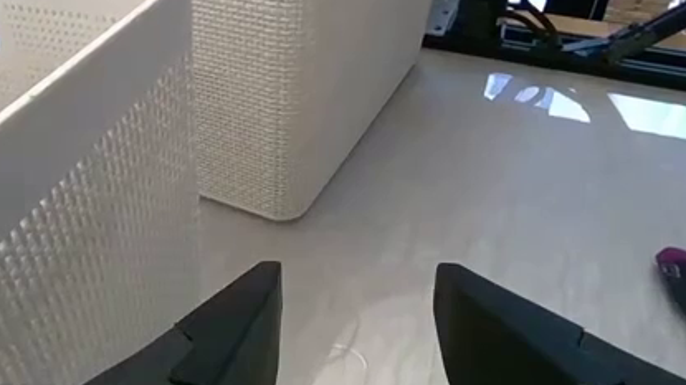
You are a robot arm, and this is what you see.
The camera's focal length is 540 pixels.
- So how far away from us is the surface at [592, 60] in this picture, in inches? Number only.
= 24.9
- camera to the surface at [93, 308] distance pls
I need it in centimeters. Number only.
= 16.2
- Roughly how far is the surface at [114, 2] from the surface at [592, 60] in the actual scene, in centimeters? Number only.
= 57.1
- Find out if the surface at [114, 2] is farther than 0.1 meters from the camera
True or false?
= true
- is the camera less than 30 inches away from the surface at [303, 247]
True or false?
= true
